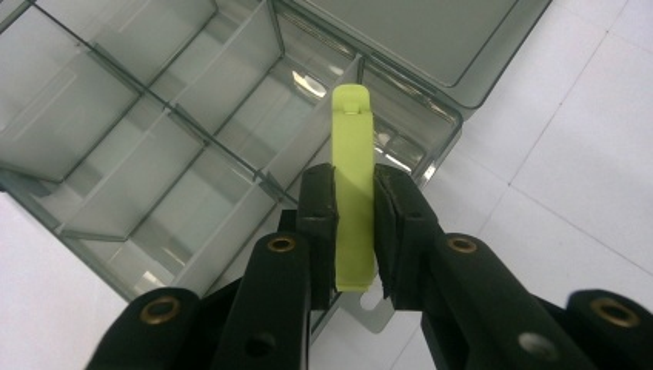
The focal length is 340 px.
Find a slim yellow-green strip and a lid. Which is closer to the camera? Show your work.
Slim yellow-green strip: at (351, 130), depth ≈ 10.3 cm
Lid: at (452, 40), depth ≈ 17.8 cm
Comparison: 10.3 < 17.8
Closer: slim yellow-green strip
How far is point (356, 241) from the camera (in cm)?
9.7
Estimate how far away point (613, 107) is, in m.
0.170
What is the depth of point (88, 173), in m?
0.171
